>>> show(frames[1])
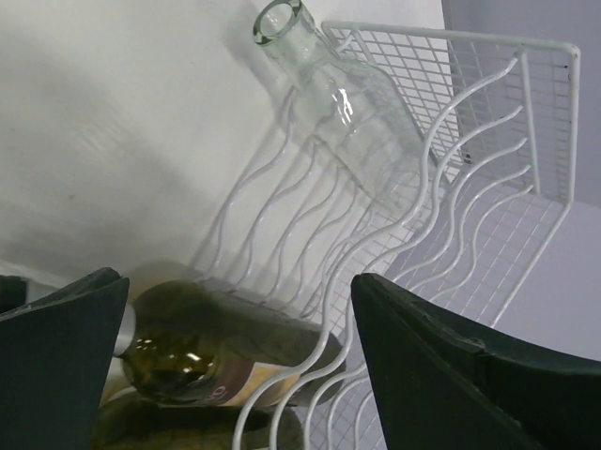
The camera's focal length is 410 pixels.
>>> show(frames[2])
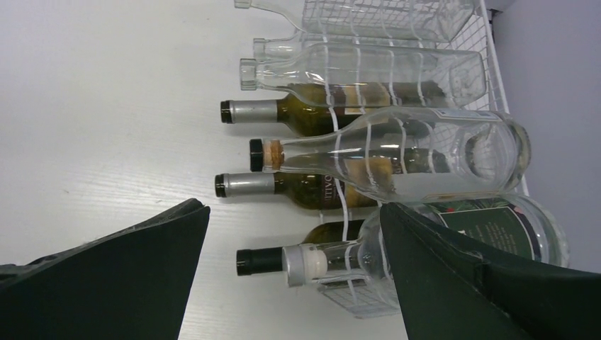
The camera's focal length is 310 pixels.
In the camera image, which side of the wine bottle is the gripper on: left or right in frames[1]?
Right
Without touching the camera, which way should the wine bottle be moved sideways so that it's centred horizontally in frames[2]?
Left
